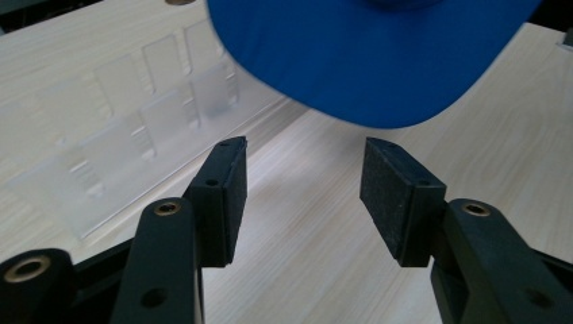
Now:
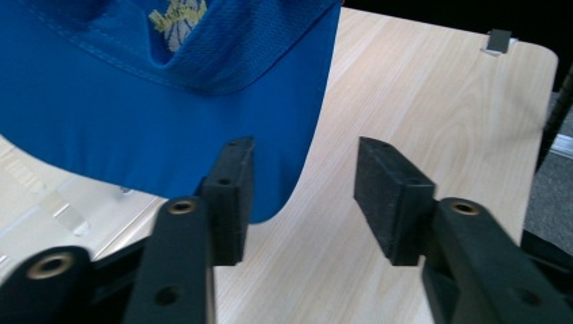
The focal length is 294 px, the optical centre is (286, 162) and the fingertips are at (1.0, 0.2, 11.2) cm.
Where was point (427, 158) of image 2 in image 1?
[501, 126]
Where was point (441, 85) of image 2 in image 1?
[515, 69]
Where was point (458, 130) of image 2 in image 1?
[533, 107]
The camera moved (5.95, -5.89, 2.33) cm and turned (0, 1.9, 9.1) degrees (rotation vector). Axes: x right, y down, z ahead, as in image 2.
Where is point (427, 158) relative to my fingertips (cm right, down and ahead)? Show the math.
In image 1: (501, 126)
Lens distortion: small
With the camera's turn undone = (501, 126) rotated by (0, -1.9, -9.1) degrees = (478, 95)
Shift in y = 95 - 158 = -63 px
Pixels from centre = 95 - 162 = -67 px
Depth = (focal length · move down - pixels from centre · move ahead) / shift = (294 · (-5.89) - (-67) · 2.33) / (-63) = (-1731.66 - (-156.11)) / (-63) = -1575.55 / (-63) = 25.0 cm
Right of the camera = (x - centre x) · depth / focal length = (427 - 286) · 25.0 / 294 = 12.0 cm
Down from the camera = (y - centre y) · depth / focal length = (158 - 162) · 25.0 / 294 = -0.3 cm
Offset = (right, down, depth) - fingertips = (12.0, -0.3, 25.0) - (1.0, 0.2, 11.2) = (11.0, -0.5, 13.8) cm
Would the fingertips close on that exact spot? no
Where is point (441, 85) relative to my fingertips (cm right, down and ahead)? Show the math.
In image 1: (515, 69)
Lens distortion: small
With the camera's turn undone = (515, 69) rotated by (0, -1.9, -9.1) degrees = (483, 38)
Shift in y = 38 - 85 = -47 px
Pixels from centre = 38 - 162 = -124 px
Depth = (focal length · move down - pixels from centre · move ahead) / shift = (294 · (-5.89) - (-124) · 2.33) / (-47) = (-1731.66 - (-288.92)) / (-47) = -1442.74 / (-47) = 30.7 cm
Right of the camera = (x - centre x) · depth / focal length = (441 - 286) · 30.7 / 294 = 16.2 cm
Down from the camera = (y - centre y) · depth / focal length = (85 - 162) · 30.7 / 294 = -8.0 cm
Offset = (right, down, depth) - fingertips = (16.2, -8.0, 30.7) - (1.0, 0.2, 11.2) = (15.2, -8.2, 19.5) cm
Would the fingertips close on that exact spot? no
